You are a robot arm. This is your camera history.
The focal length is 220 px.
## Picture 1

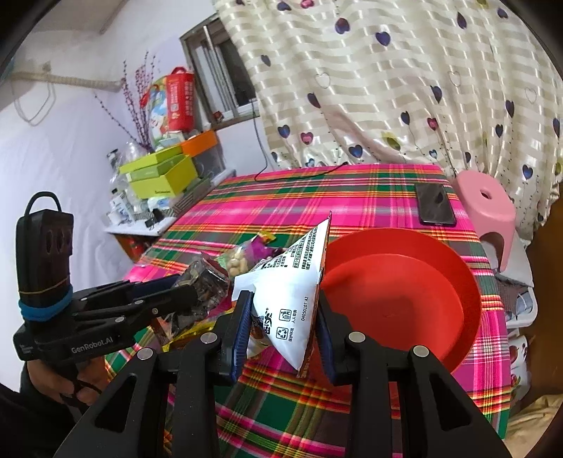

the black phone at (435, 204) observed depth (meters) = 0.347
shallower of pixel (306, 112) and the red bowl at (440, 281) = red bowl at (440, 281)
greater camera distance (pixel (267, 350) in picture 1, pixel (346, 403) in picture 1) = pixel (267, 350) in picture 1
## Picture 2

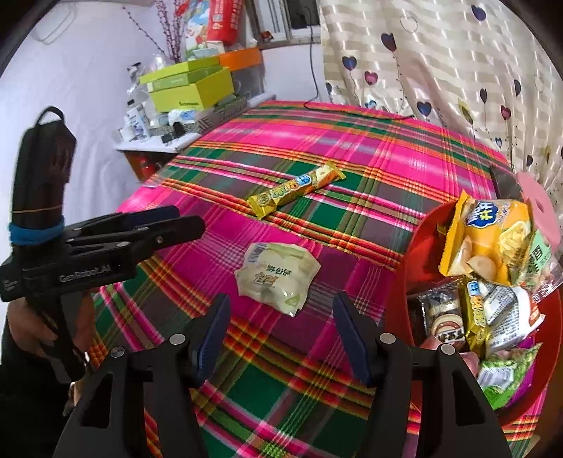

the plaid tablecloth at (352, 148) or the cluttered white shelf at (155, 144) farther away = cluttered white shelf
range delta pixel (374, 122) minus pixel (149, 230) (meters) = 0.298
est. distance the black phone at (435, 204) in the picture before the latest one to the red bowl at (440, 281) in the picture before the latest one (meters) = 0.201
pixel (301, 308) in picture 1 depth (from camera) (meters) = 0.104
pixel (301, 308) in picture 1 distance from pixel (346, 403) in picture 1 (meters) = 0.152
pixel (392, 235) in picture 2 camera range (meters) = 0.217
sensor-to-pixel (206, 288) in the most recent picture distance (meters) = 0.211
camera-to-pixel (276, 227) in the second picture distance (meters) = 0.249
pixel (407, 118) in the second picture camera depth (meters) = 0.431
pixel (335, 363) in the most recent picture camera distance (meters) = 0.148
